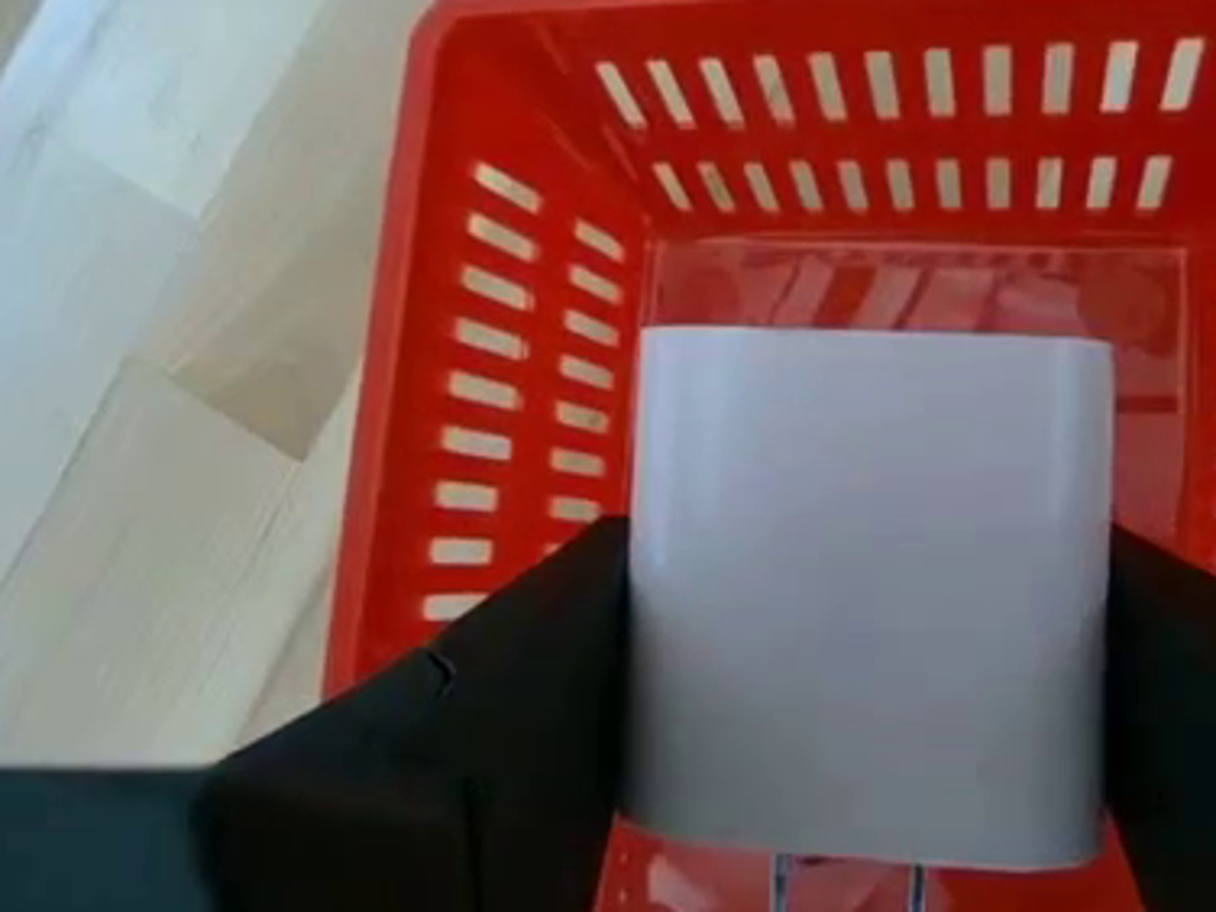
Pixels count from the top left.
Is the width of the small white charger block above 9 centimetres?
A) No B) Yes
A)
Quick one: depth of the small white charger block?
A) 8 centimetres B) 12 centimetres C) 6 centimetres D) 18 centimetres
A)
